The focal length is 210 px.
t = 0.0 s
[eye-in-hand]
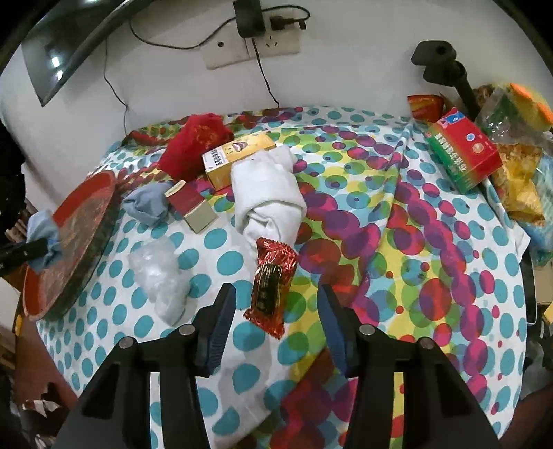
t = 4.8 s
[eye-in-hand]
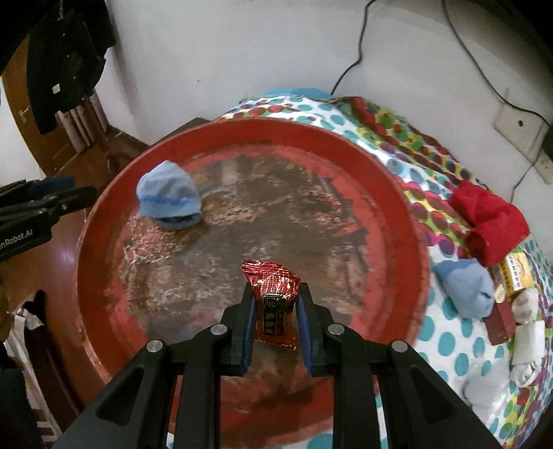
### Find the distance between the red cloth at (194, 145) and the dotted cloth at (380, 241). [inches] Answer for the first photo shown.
Approx. 9.2 in

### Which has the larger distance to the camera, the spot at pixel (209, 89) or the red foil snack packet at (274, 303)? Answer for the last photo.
The spot at pixel (209, 89)

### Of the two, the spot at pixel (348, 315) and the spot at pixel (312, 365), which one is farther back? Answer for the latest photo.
The spot at pixel (348, 315)

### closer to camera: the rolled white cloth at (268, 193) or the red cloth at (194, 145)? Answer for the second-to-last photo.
The rolled white cloth

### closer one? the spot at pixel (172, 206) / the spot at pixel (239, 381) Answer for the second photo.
The spot at pixel (239, 381)

